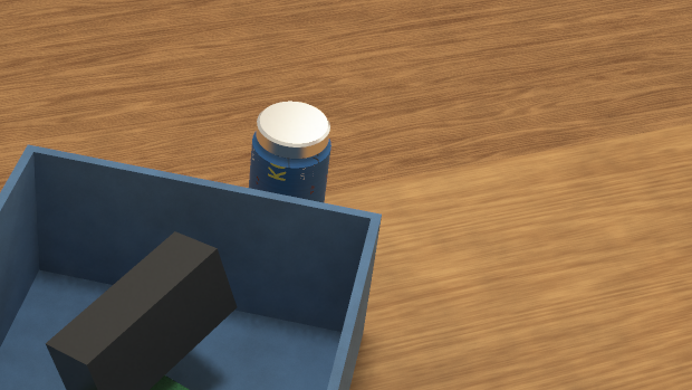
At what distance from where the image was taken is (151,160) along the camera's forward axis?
2.224 meters

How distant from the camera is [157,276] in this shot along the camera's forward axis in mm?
964

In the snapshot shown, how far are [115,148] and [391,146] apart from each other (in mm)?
436

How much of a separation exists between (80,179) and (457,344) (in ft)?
1.010

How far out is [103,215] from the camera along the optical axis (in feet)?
3.471

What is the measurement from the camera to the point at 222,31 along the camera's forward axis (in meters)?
2.506

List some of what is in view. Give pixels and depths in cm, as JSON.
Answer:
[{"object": "block", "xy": [142, 326], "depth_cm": 93.8}]

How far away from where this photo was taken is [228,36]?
98.34 inches

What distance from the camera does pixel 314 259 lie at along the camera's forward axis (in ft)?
3.440

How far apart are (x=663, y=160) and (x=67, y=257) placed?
54.1cm

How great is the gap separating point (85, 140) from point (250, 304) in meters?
1.215

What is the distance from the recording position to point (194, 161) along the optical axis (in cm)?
223.3

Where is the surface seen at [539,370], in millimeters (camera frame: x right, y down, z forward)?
(145, 131, 1085)

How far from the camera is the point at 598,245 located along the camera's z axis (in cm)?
120.0

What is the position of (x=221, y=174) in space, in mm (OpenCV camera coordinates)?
(-191, -31, 2215)
